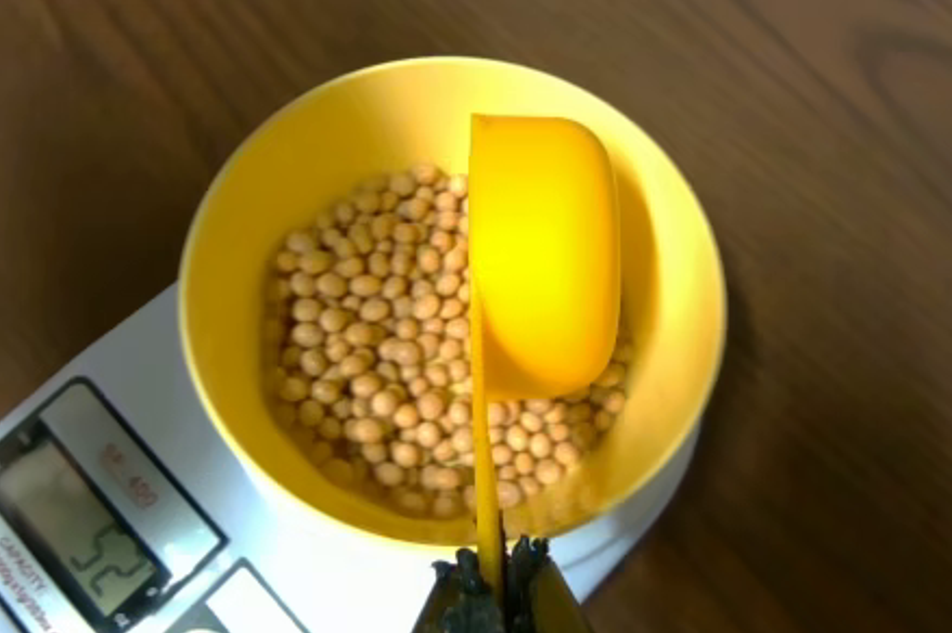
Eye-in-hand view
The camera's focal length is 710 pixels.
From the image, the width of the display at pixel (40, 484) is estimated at 18 millimetres.
